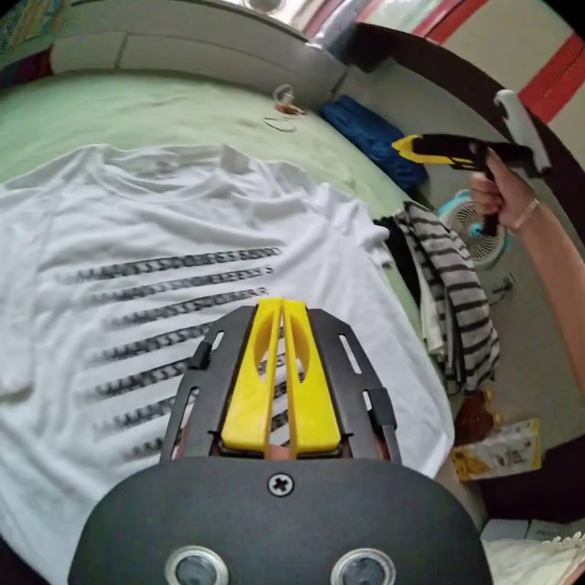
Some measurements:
1. If I'm looking through this camera, how far away is the spot at x=199, y=245 (m)?
It's roughly 0.29 m from the lens.
2. Let me know the depth of the spot at x=194, y=225. [m]
Looks like 0.30 m.
3. Distance to the spot at x=386, y=212 exceeds distance to the spot at x=233, y=206 by how much (m)?
Just about 0.40 m.
